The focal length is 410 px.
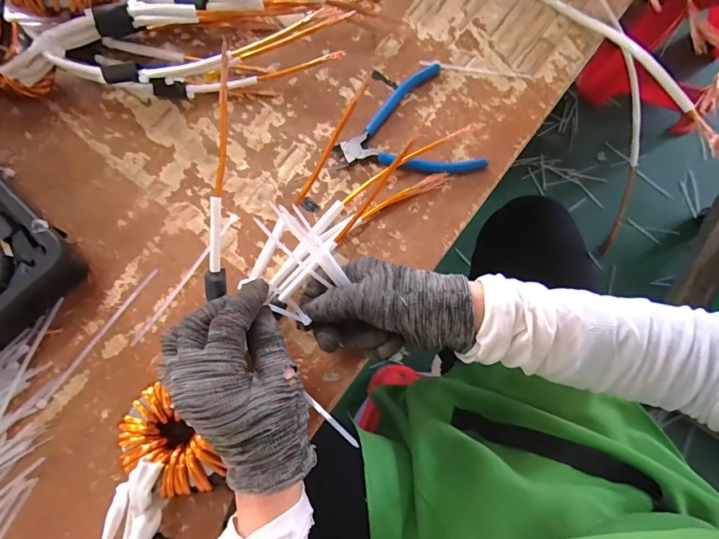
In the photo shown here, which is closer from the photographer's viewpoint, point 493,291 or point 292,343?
point 493,291

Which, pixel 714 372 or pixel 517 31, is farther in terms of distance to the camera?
pixel 517 31

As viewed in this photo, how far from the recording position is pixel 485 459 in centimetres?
43.5

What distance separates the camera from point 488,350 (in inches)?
11.19

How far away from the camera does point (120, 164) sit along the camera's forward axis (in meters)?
0.397

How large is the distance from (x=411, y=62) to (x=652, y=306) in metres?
0.317

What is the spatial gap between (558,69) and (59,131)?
0.510 metres

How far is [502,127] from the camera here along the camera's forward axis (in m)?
0.405

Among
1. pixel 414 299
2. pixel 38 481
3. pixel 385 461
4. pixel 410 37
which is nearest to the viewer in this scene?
pixel 414 299

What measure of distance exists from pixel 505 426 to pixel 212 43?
1.780ft

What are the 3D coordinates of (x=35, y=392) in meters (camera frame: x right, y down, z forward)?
(-0.278, 0.105, 0.348)

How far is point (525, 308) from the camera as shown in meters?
0.283

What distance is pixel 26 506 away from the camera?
331mm

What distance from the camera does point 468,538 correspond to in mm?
388

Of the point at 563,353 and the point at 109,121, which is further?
the point at 109,121

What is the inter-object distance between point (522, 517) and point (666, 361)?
0.644 feet

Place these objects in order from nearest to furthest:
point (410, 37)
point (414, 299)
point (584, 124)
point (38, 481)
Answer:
point (414, 299) → point (38, 481) → point (410, 37) → point (584, 124)

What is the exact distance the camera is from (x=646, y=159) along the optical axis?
1.183 m

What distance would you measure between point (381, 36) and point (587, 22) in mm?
216

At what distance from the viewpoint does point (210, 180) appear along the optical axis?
0.393 m

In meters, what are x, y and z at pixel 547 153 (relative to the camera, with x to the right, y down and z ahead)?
(0.550, -0.340, 1.190)

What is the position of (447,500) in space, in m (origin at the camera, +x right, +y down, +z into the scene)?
(0.091, 0.240, 0.421)

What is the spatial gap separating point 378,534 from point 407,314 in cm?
28.1
